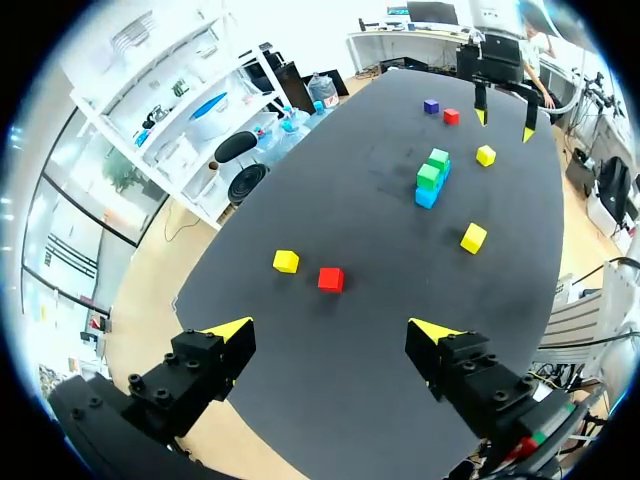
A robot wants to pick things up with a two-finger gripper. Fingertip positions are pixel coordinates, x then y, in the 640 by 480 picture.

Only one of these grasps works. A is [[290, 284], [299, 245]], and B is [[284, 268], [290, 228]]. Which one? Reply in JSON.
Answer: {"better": "A", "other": "finger_hits_object"}

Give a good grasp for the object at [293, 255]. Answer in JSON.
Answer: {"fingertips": [[270, 265], [309, 261]]}

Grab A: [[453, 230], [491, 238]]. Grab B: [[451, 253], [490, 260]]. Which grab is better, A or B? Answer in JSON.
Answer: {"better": "A", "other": "slips"}

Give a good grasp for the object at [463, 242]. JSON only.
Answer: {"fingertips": [[458, 233], [484, 250]]}

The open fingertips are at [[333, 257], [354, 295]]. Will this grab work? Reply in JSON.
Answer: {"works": false, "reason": "slips"}

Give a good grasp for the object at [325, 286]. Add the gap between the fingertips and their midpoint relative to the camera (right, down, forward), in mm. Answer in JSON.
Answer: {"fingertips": [[318, 280], [349, 281]], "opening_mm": 52, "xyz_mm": [6, 57, 324]}

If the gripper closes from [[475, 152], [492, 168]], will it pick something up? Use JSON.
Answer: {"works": true}

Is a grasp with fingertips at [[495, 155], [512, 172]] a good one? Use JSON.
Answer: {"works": false, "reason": "misses"}

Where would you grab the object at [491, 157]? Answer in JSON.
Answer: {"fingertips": [[475, 150], [493, 169]]}

